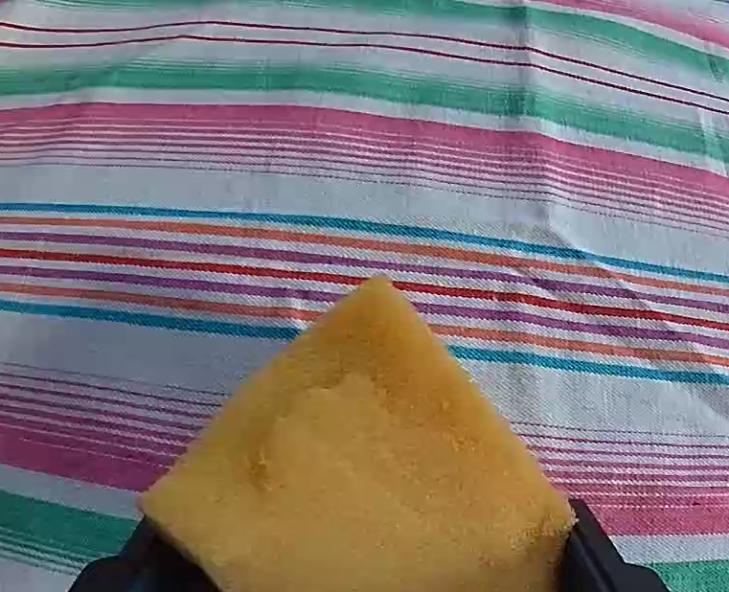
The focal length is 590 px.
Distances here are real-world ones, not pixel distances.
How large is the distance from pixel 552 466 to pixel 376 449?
0.049m

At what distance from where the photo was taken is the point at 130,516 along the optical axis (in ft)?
0.371

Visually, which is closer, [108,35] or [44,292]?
[44,292]

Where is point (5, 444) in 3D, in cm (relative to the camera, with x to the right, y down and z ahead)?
(-8.6, 3.3, 11.8)

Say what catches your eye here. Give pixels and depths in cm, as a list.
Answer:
- yellow sponge cube [362, 512]: 9.0 cm

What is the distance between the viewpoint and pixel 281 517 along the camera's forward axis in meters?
0.088

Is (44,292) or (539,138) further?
(539,138)

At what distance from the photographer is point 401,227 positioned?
0.485ft

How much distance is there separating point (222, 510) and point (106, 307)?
0.070m

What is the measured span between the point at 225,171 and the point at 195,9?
0.079m

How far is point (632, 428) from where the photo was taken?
126mm

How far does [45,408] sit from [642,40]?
0.226m

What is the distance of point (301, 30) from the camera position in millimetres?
181

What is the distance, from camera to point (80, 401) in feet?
0.407

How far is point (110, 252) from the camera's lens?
0.142 meters

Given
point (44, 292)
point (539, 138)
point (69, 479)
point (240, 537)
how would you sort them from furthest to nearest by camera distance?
point (539, 138), point (44, 292), point (69, 479), point (240, 537)

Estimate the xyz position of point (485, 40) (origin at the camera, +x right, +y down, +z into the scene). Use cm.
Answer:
(4.0, -8.6, 18.2)

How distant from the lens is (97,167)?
15.4 centimetres
